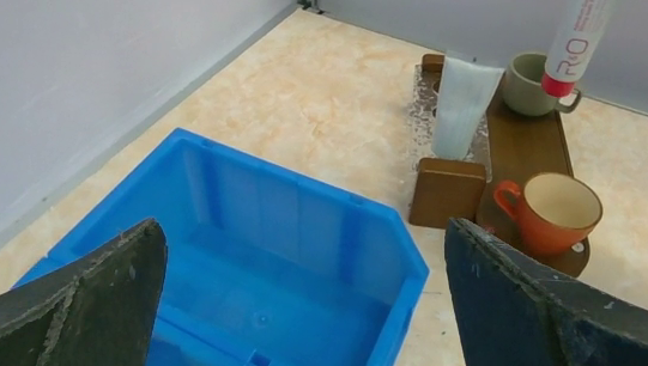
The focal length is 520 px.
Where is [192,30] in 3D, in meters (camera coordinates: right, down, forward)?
(-0.174, -0.201, 0.669)

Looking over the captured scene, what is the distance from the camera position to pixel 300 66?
0.70m

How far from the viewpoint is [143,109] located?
25.17 inches

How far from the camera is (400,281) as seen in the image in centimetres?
42.7

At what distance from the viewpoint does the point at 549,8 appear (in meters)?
0.71

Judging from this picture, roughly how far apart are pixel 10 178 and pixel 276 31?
41.8 centimetres

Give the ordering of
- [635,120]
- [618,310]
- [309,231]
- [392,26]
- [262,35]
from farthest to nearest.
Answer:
[392,26]
[262,35]
[635,120]
[309,231]
[618,310]

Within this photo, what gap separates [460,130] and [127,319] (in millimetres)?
398

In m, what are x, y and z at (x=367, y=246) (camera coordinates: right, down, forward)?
(0.034, 0.051, 0.416)

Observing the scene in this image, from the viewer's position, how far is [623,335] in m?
0.07

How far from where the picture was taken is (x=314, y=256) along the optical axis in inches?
18.20

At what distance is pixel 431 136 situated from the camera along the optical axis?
1.656 feet

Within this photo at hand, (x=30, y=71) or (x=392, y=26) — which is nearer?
(x=30, y=71)

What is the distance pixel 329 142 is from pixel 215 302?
0.23m

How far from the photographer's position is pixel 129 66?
59.9cm

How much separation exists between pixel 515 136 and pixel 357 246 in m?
0.26

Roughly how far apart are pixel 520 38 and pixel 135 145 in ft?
1.81

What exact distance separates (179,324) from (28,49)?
0.33 metres

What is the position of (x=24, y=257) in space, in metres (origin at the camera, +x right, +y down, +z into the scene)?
(-0.286, 0.071, 0.483)

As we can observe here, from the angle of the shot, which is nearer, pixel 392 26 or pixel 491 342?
pixel 491 342

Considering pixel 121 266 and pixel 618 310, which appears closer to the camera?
pixel 618 310

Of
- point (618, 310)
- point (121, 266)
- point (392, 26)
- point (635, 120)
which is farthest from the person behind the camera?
point (392, 26)

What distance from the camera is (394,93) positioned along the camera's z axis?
0.67 meters
